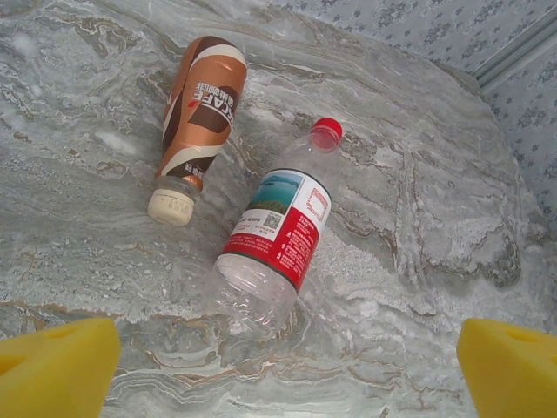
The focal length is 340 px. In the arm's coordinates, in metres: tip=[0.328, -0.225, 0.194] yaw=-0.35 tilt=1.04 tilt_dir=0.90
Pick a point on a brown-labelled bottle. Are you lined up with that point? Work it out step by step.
Brown-labelled bottle: at (200, 113)
Spot straight below the gripper: (163, 374)
Gap right in the picture ≈ -0.015 m (measured parallel to the ground, though from here the point appears right of the landing spot)
Gap up in the picture ≈ 0.181 m
Picture right, in the arm's axes = (cos(yaw), sin(yaw)) = (cos(-0.35), sin(-0.35)) = (0.939, -0.343)
Picture up, in the arm's axes = (-sin(yaw), cos(yaw)) = (0.343, 0.939)
Move = gap right × picture right + gap up × picture up = -0.015 × (0.939, -0.343) + 0.181 × (0.343, 0.939) = (0.048, 0.175) m
New position = tip + move = (0.328, -0.225) + (0.048, 0.175) = (0.376, -0.050) m
Distance to move = √(0.048² + 0.175²) = 0.181 m
Lined up (within 0.02 m)? 0.181 ≥ 0.02, so no
